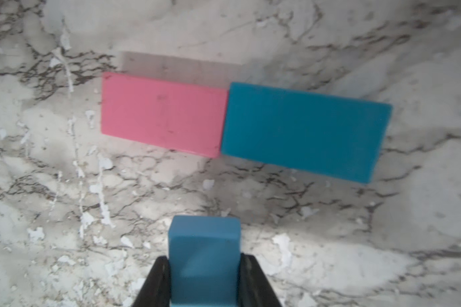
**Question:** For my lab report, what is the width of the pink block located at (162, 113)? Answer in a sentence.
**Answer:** From the image, the width of the pink block located at (162, 113) is estimated at 28 millimeters.

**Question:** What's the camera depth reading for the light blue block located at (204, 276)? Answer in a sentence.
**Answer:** In camera coordinates, the light blue block located at (204, 276) has a depth of 91 millimeters.

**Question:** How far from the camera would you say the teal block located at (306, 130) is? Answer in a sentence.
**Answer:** The teal block located at (306, 130) lies at roughly 89 millimeters from the camera.

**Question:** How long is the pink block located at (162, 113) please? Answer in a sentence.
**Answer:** The longest visible dimension of the pink block located at (162, 113) is 59 millimeters.

